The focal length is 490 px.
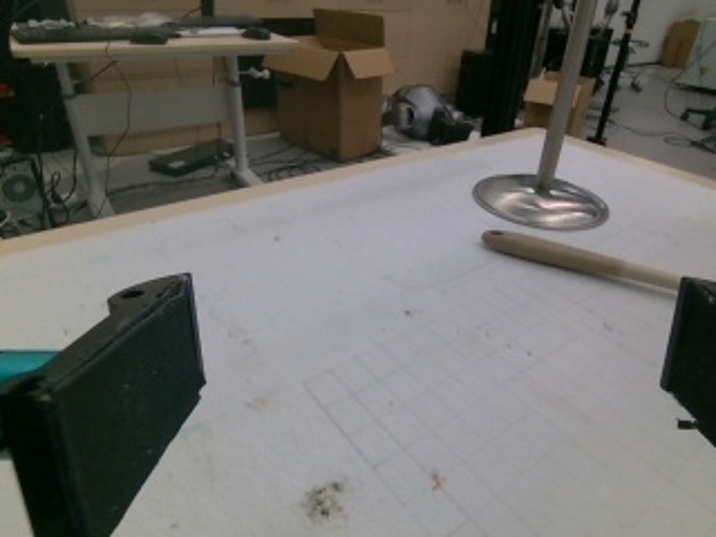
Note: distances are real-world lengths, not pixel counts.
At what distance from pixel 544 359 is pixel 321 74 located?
201.5 centimetres

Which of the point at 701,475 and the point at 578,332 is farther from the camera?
the point at 578,332

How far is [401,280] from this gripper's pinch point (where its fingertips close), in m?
0.28

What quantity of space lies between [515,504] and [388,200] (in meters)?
0.35

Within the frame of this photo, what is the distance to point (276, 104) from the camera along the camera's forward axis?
8.423 ft

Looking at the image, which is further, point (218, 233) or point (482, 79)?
point (482, 79)

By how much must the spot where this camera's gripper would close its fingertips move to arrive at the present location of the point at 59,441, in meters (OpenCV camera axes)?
(-0.050, 0.013, -0.056)

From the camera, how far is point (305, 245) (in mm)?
434

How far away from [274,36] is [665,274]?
152.8 centimetres

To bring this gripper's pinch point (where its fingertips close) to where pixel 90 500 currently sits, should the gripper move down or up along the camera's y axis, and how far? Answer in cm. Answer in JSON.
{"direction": "down", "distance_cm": 2.2}

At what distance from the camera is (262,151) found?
245.5 cm

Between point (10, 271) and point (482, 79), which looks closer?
point (10, 271)

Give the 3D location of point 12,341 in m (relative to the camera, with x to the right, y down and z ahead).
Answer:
(-0.219, 0.046, 0.317)

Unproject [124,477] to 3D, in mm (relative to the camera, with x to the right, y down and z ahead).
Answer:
(-32, 29, 67)

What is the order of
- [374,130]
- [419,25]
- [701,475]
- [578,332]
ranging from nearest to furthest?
[701,475], [578,332], [374,130], [419,25]

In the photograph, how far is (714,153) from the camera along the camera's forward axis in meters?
2.76

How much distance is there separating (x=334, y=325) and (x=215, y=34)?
1.50 meters

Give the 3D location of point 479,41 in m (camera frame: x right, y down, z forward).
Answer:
(0.779, -1.447, 3.034)

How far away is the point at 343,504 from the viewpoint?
226mm

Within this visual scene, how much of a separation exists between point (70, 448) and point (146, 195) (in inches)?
83.49

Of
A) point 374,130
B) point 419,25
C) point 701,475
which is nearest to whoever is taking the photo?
point 701,475

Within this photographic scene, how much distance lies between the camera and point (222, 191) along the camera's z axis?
2036 mm

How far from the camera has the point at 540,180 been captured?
52.3 centimetres

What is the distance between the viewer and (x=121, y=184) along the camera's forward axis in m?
2.08

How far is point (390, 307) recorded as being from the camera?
0.36 metres

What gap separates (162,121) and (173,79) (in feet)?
1.06

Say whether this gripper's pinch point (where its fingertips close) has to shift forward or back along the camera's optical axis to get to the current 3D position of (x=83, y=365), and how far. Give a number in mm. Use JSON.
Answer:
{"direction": "back", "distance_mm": 51}
